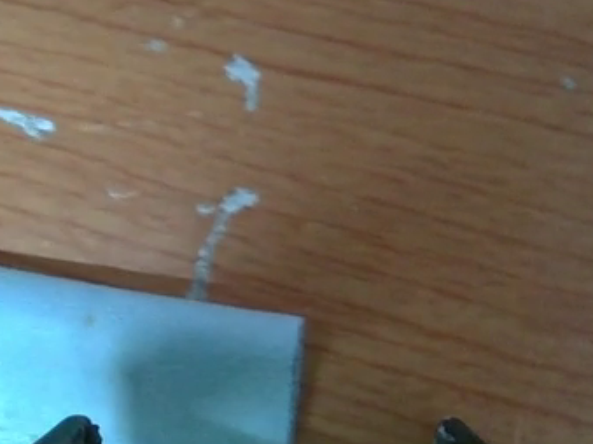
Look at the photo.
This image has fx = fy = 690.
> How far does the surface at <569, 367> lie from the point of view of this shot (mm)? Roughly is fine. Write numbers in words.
Ninety-four millimetres
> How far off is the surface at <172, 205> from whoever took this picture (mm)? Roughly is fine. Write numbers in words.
Ninety-nine millimetres
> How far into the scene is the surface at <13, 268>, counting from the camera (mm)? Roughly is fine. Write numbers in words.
One hundred three millimetres
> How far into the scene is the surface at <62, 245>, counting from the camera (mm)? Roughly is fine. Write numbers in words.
One hundred two millimetres
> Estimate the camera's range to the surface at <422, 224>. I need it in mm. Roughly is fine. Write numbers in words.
Ninety-four millimetres
